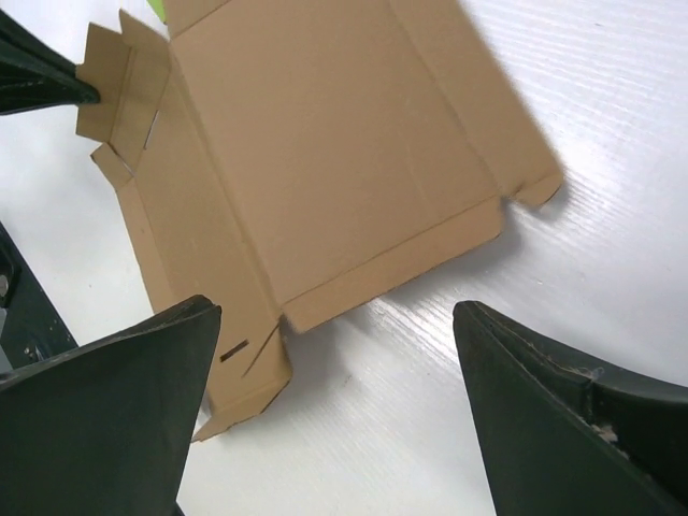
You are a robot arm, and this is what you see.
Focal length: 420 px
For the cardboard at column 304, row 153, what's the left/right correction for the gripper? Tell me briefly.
For the cardboard at column 304, row 153: 1.9 cm to the left.
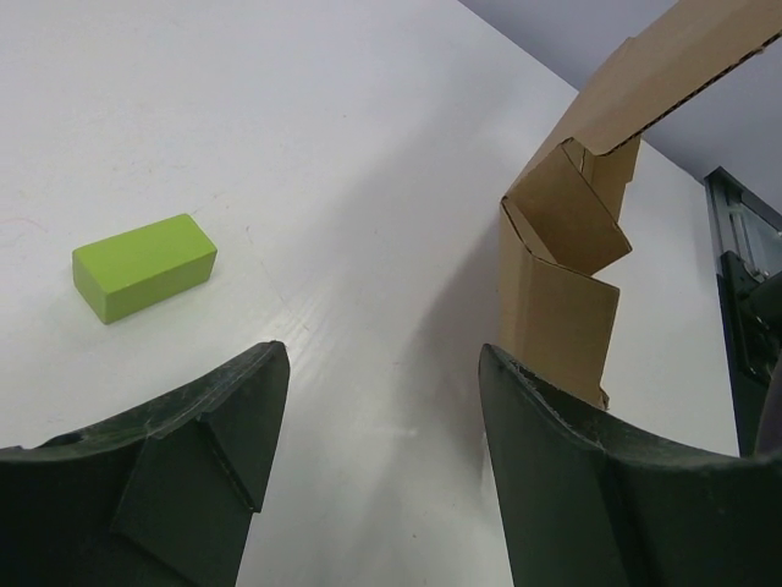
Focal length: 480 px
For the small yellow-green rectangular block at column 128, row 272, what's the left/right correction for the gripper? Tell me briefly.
For the small yellow-green rectangular block at column 128, row 272: 10.4 cm to the left.
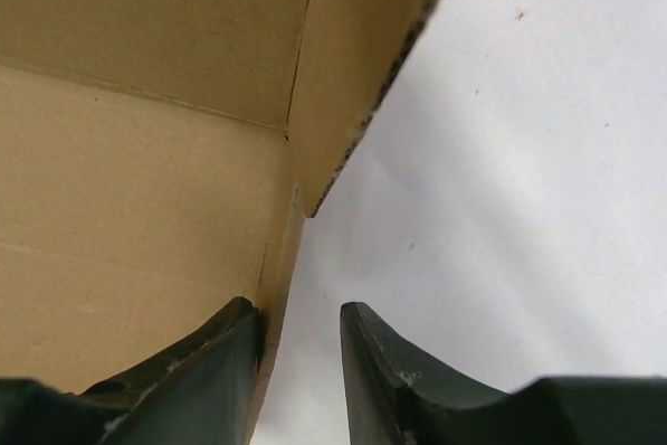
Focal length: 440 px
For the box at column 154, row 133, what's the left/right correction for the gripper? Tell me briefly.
For the box at column 154, row 133: 4.6 cm to the left.
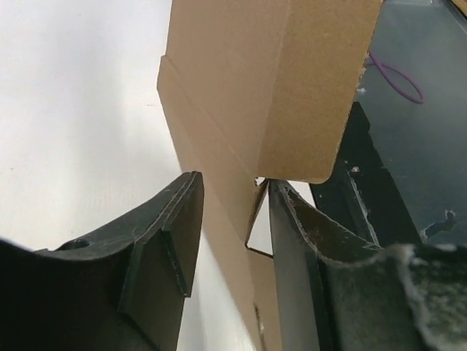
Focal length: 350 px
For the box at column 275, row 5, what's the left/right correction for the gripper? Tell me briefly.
For the box at column 275, row 5: 1.4 cm to the right.
